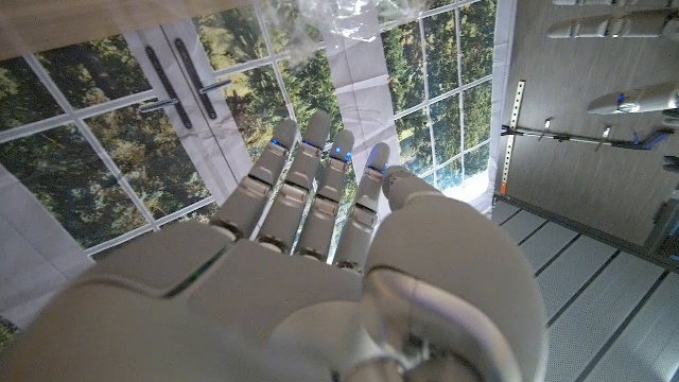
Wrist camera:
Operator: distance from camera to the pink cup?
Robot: I can't see the pink cup here.
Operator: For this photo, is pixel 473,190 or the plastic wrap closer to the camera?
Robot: The plastic wrap
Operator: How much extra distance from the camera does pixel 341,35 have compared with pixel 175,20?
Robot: Approximately 140 mm
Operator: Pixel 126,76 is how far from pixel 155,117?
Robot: Approximately 63 mm
